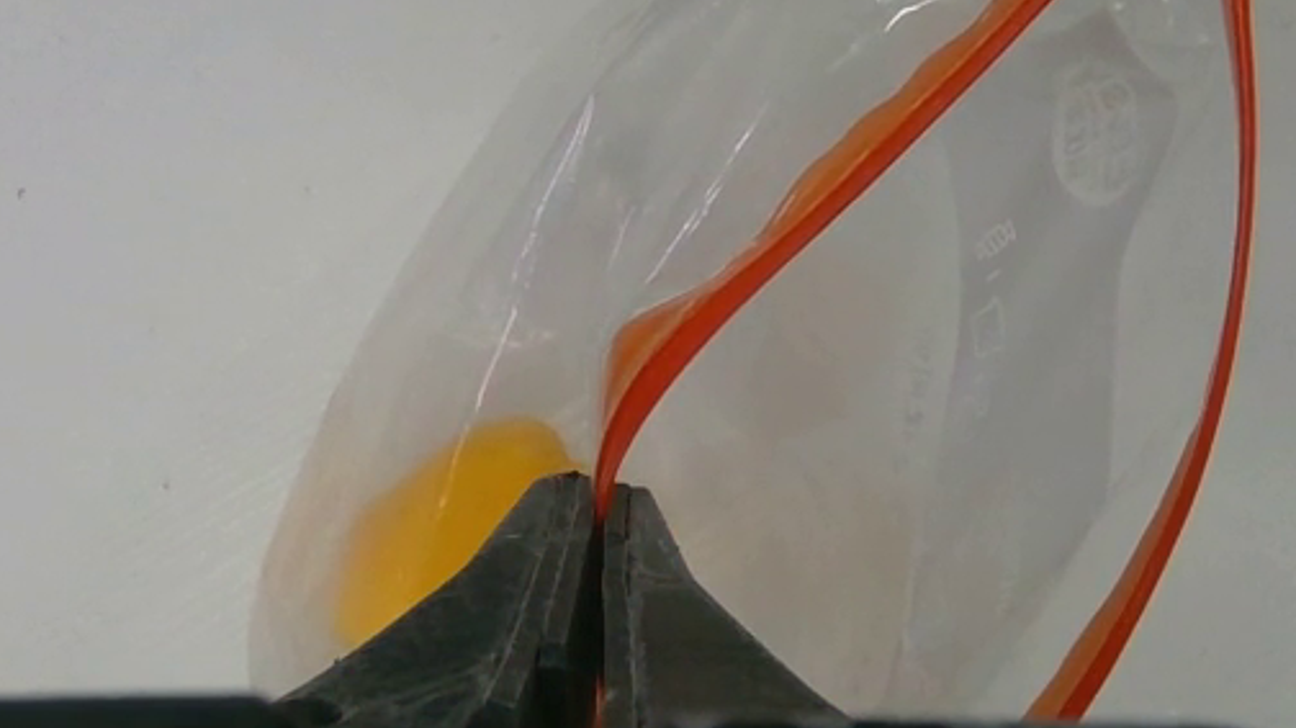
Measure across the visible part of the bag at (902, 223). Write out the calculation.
Physical size ≈ 27.0 cm
Endpoints: (442, 207), (1249, 236)
Size in pixels = √((1249 - 442)² + (236 - 207)²) = 808 px
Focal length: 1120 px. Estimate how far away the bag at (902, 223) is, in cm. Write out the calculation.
Distance = focal length · physical size / size in pixels = 1120 · 27.0 / 808 = 37.4 cm
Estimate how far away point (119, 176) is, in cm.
39.6
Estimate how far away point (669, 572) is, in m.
0.110
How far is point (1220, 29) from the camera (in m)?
0.390
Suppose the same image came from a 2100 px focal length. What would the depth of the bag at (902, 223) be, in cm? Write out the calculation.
Distance = focal length · physical size / size in pixels = 2100 · 27.0 / 808 = 70.2 cm
